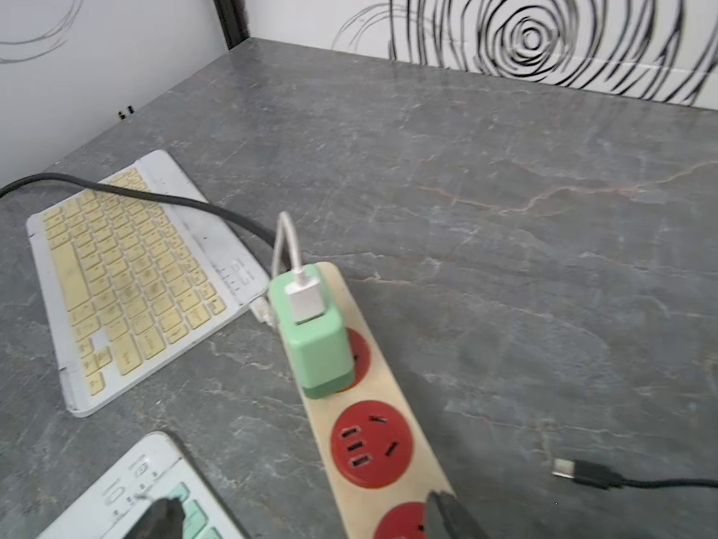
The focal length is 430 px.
Does the spot at pixel (713, 207) appear deeper in the image than the spot at pixel (84, 469)? Answer yes or no.
Yes.
distance from camera to the spot at pixel (6, 35)? Reply in plain English.
Around 43 cm.
As seen in the photo, which lies farther from the camera: the spot at pixel (208, 5) or the spot at pixel (454, 249)? Reply in plain English.
The spot at pixel (208, 5) is further away.
Does the spot at pixel (587, 499) appear closer to the camera than the spot at pixel (245, 91) in this picture? Answer yes or no.
Yes.
In the actual world, the spot at pixel (84, 469) is how far from the spot at pixel (6, 35)? Reply in plain English.
Approximately 48 cm.
